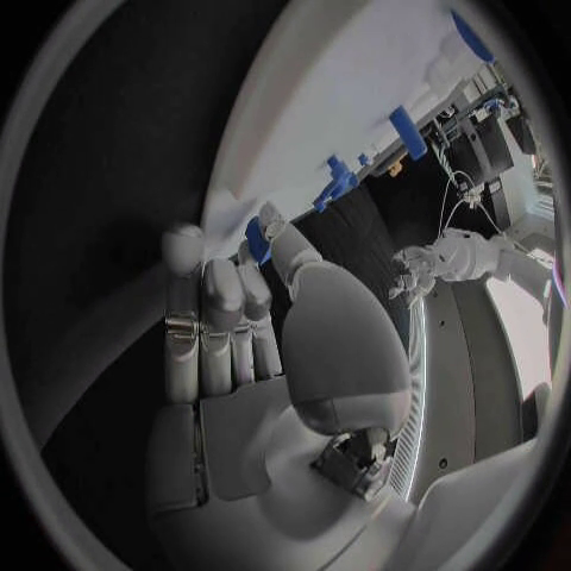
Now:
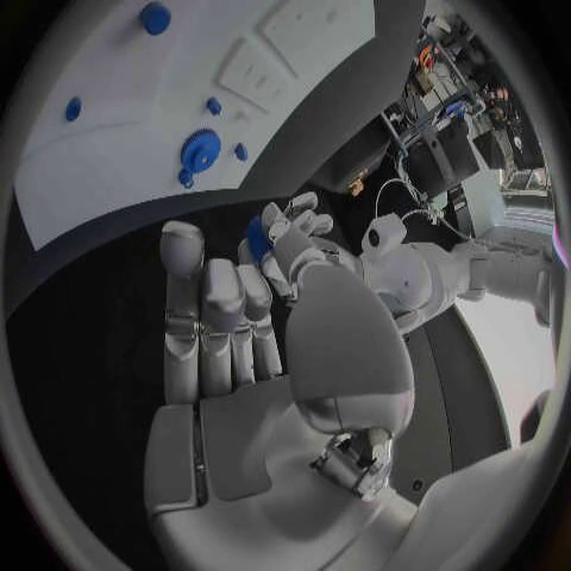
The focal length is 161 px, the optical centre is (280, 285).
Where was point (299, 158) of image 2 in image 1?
[370, 168]
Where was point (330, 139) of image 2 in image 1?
[395, 150]
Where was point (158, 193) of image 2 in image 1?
[295, 215]
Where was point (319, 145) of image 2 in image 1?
[387, 156]
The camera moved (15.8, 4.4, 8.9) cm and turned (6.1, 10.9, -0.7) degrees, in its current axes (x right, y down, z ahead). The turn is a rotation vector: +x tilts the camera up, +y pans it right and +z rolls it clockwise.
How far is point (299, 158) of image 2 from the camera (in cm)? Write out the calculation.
In image 1: (370, 168)
Lens distortion: too large to triangulate
Estimated depth: about 42.3 cm
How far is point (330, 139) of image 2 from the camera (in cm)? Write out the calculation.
In image 1: (395, 150)
Lens distortion: too large to triangulate
Estimated depth: about 41.0 cm
